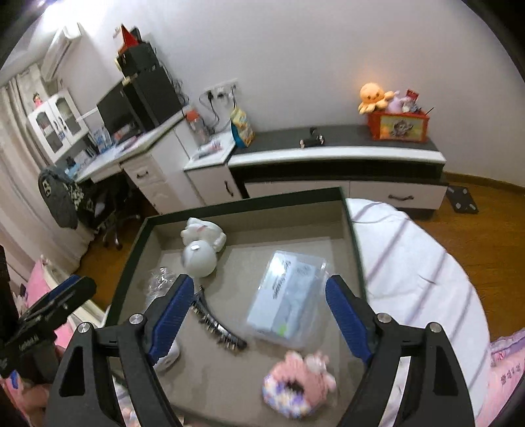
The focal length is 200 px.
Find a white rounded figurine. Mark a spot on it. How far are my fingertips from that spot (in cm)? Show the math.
Where the fingertips would meet: pixel (260, 281), depth ≈ 12.9 cm
White rounded figurine: pixel (199, 258), depth ≈ 22.5 cm
Forward = object depth - fingertip depth = 22.5 - 12.9 = 9.6 cm
Right of the fingertips ≈ -6.9 cm
Down from the fingertips ≈ 0.1 cm
Distance = √(forward² + right² + down²) = √(9.6² + (-6.9)² + 0.1²) = 11.8 cm
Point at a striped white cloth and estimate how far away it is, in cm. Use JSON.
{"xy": [414, 282], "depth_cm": 16.2}
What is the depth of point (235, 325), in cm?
19.6
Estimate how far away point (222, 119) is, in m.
1.211
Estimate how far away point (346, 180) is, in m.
0.914
